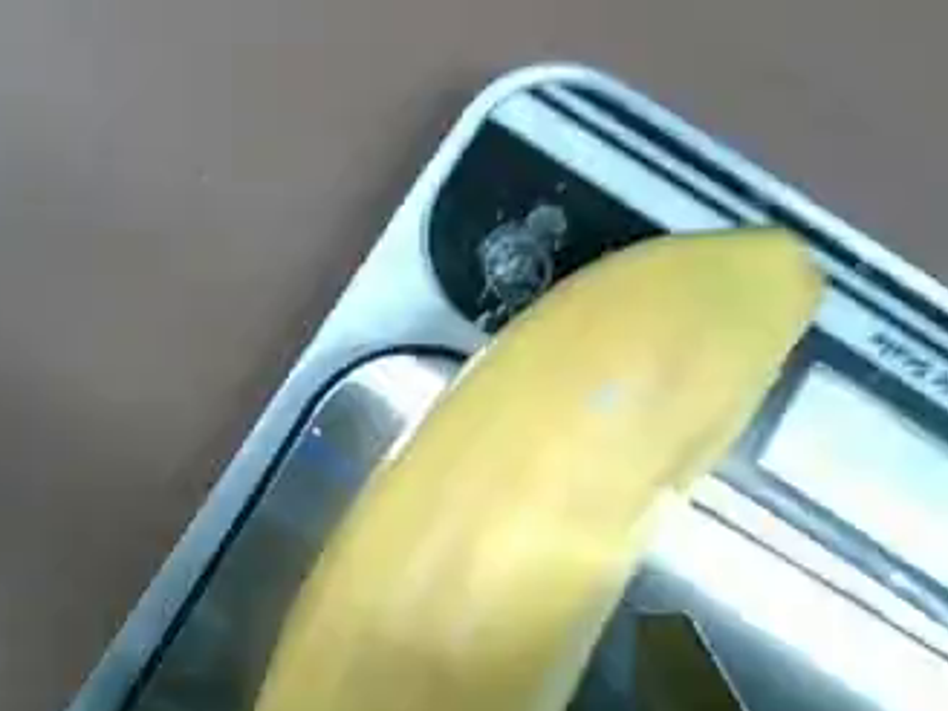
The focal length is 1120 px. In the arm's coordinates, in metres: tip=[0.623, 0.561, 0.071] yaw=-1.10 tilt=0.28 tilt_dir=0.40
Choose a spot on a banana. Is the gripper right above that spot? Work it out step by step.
Banana: at (498, 605)
Going straight down, the gripper lands at: (312, 625)
Offset right in the picture ≈ 0.026 m
Offset up in the picture ≈ 0.003 m
Picture right, in the arm's axes = (cos(yaw), sin(yaw)) = (cos(-1.10), sin(-1.10)) = (0.454, -0.891)
Picture up, in the arm's axes = (-sin(yaw), cos(yaw)) = (0.891, 0.454)
Move = offset right × picture right + offset up × picture up = 0.026 × (0.454, -0.891) + 0.003 × (0.891, 0.454) = (0.014, -0.022) m
Target = tip + move = (0.623, 0.561) + (0.014, -0.022) = (0.637, 0.539) m
Length of the move = √(0.014² + (-0.022)²) = 0.026 m
Lined up (within 0.02 m)? 0.026 ≥ 0.02, so no
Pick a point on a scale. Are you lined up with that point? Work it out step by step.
Scale: at (894, 504)
Going straight down, the gripper lands at: (312, 625)
Offset right in the picture ≈ 0.098 m
Offset up in the picture ≈ 0.013 m
Picture right, in the arm's axes = (cos(yaw), sin(yaw)) = (cos(-1.10), sin(-1.10)) = (0.454, -0.891)
Picture up, in the arm's axes = (-sin(yaw), cos(yaw)) = (0.891, 0.454)
Move = offset right × picture right + offset up × picture up = 0.098 × (0.454, -0.891) + 0.013 × (0.891, 0.454) = (0.056, -0.081) m
Target = tip + move = (0.623, 0.561) + (0.056, -0.081) = (0.679, 0.480) m
Length of the move = √(0.056² + (-0.081)²) = 0.098 m
Lined up (within 0.02 m)? 0.098 ≥ 0.02, so no
